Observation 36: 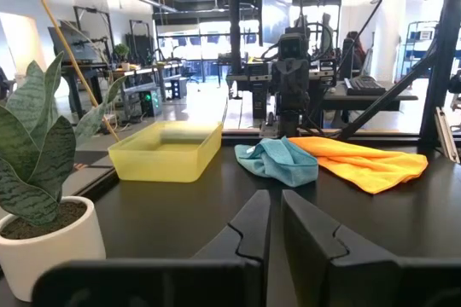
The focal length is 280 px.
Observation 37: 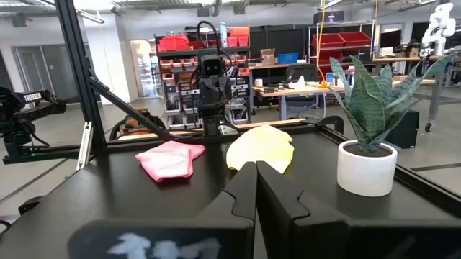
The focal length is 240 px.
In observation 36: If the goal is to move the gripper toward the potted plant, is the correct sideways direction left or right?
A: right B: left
B
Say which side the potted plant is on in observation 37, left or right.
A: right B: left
A
